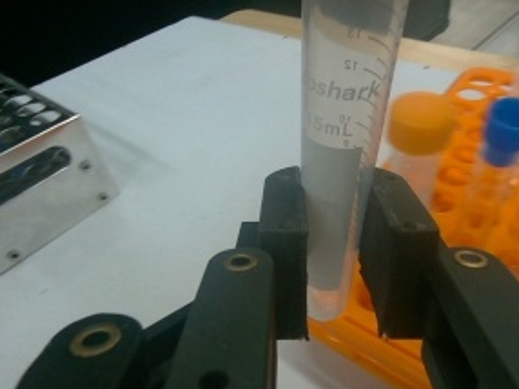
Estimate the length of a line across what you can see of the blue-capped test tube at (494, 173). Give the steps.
Actual size ≈ 1.3 cm
Endpoints: (474, 167), (511, 179)
Apparent size = √((511 - 474)² + (179 - 167)²) = 39 px
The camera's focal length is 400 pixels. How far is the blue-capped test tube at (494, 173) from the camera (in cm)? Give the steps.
Distance from the camera = focal length · actual size / apparent size = 400 · 1.3 / 39 = 13.3 cm
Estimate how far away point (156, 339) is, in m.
0.07
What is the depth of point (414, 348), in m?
0.15
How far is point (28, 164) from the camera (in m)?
0.27
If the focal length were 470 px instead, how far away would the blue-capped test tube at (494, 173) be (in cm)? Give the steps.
Distance from the camera = focal length · actual size / apparent size = 470 · 1.3 / 39 = 15.7 cm
